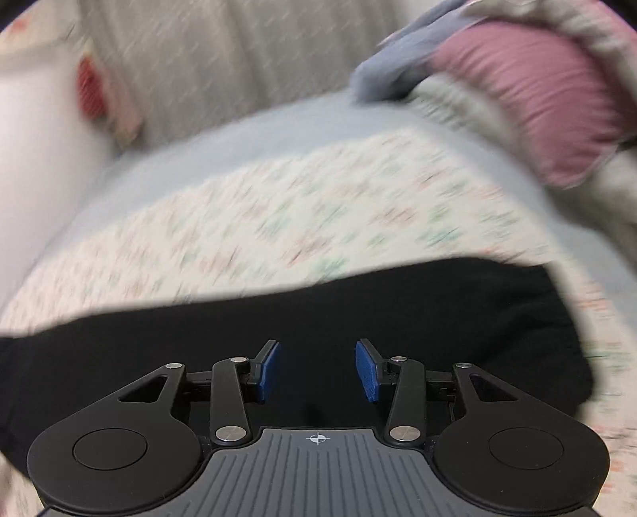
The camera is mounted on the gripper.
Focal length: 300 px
Which one is deeper in the image, point (457,189) or point (253,395)?
point (457,189)
camera to point (218,176) distance pls
Give it in inches.
22.9
Estimate how far point (457,189) lies from point (353,156) in the physical scene. Give it in inches.
8.4
Depth of point (184,88) from the viewer? Give it in inches.
65.9
Compute the depth of point (229,90) in camera coordinates. Give it in inches.
67.1
